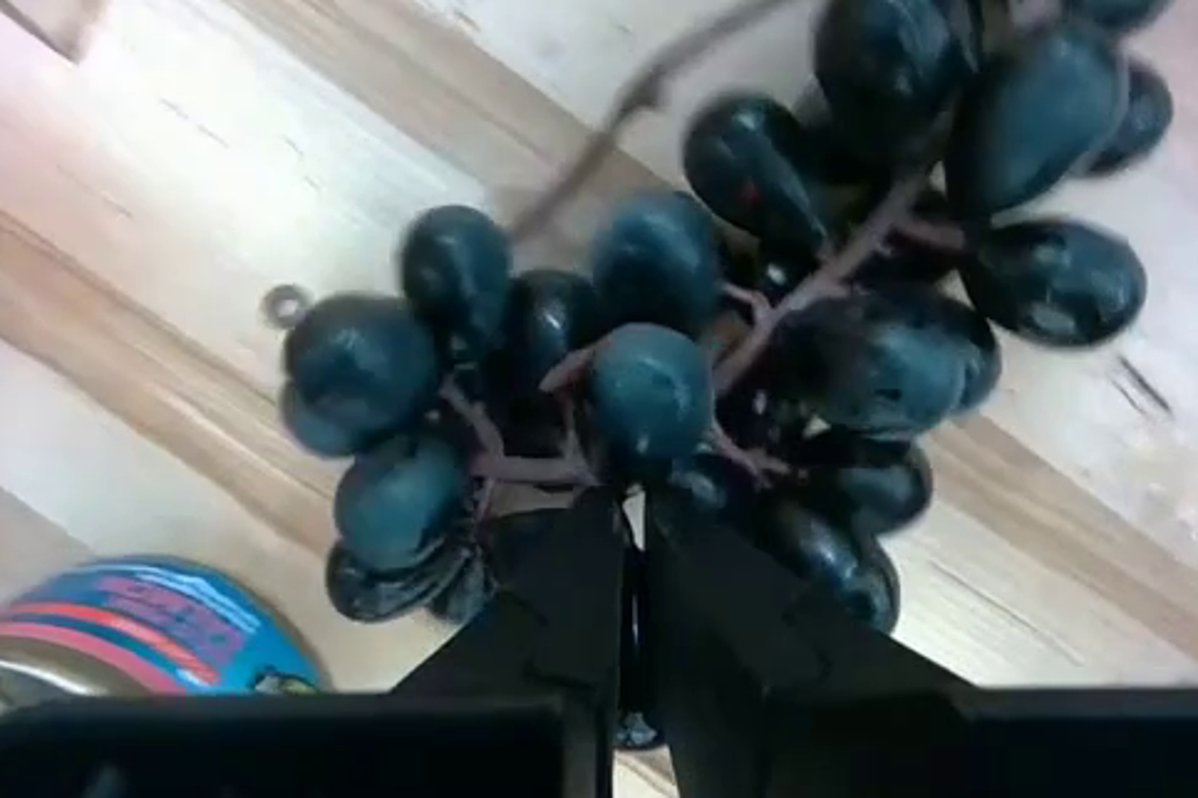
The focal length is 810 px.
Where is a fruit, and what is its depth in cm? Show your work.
Location: (1055, 276)
Edges: (977, 253), (1137, 311)
Size in the image = √((1137 - 977)² + (311 - 253)²) = 170 px
Real size ≈ 2.0 cm
Distance = focal length · real size / size in the image = 810 · 2.0 / 170 = 9.5 cm
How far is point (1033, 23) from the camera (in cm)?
9.5
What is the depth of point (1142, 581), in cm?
13.6
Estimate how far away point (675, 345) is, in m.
0.10
